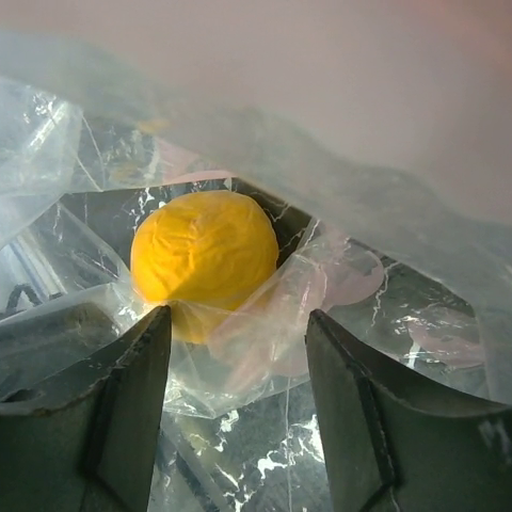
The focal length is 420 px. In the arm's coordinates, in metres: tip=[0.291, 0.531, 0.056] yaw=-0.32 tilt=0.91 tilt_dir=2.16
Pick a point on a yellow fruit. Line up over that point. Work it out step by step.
Yellow fruit: at (205, 250)
Spot straight below the gripper: (243, 313)
Error right in the picture ≈ -0.009 m
Error up in the picture ≈ 0.023 m
Picture right, in the arm's axes = (cos(yaw), sin(yaw)) = (cos(-0.32), sin(-0.32)) = (0.949, -0.315)
Picture up, in the arm's axes = (-sin(yaw), cos(yaw)) = (0.315, 0.949)
Move = error right · picture right + error up · picture up = -0.009 · (0.949, -0.315) + 0.023 · (0.315, 0.949) = (-0.001, 0.025) m
Goal = tip + move = (0.291, 0.531) + (-0.001, 0.025) = (0.290, 0.556) m
Distance to move = √((-0.001)² + 0.025²) = 0.025 m
Lined up before the move (within 0.02 m)? 0.025 ≥ 0.02, so no
